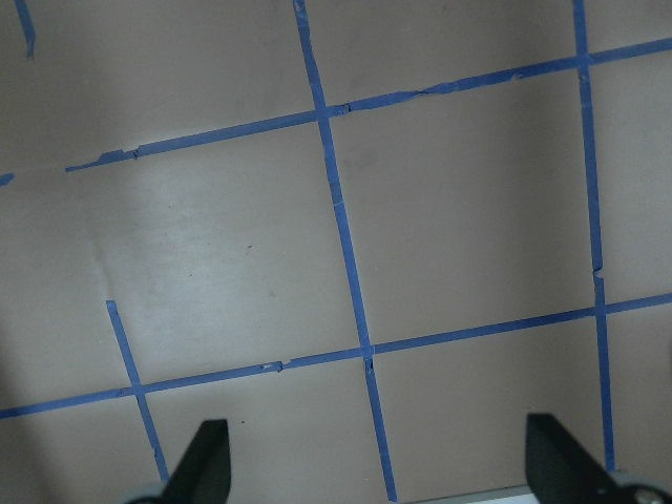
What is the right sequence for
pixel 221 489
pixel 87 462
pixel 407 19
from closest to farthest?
1. pixel 221 489
2. pixel 407 19
3. pixel 87 462

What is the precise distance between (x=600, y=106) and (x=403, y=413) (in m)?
0.36

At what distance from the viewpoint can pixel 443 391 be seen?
1.694ft

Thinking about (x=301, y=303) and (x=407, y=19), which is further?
(x=301, y=303)

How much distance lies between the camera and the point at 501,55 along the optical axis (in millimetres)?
437

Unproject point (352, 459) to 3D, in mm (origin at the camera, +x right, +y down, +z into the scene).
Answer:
(15, 229, 538)

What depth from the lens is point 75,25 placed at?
0.44 m

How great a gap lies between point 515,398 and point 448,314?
12.0cm

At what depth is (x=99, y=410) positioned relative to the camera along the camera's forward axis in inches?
20.79

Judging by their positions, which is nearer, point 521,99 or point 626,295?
point 521,99

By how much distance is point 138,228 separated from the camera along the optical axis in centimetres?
47.9

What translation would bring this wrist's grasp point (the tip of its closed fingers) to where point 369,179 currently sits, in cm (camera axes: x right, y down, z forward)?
(1.8, -12.7, 30.4)

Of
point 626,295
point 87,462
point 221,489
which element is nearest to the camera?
point 221,489

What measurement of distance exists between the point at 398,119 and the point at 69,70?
304 millimetres

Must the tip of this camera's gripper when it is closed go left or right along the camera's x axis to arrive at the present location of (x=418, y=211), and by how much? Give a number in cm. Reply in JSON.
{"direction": "right", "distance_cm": 6.6}

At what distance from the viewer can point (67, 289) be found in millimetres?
495

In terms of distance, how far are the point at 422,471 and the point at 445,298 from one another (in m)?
0.20

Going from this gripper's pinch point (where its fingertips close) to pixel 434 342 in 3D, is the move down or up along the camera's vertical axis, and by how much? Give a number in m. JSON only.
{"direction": "down", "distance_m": 0.036}

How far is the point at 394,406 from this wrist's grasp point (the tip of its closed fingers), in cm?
38.0

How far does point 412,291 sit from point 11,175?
406 millimetres

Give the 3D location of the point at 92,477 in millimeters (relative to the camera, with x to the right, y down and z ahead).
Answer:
(-277, 254, 549)

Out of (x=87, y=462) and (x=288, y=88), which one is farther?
(x=87, y=462)

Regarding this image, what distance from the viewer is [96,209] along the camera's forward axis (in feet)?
1.56

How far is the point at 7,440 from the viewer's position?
21.22 inches

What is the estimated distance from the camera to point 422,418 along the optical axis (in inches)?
20.66

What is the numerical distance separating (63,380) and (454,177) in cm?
45.7

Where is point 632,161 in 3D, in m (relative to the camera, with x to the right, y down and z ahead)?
(0.276, -0.085, 0.457)
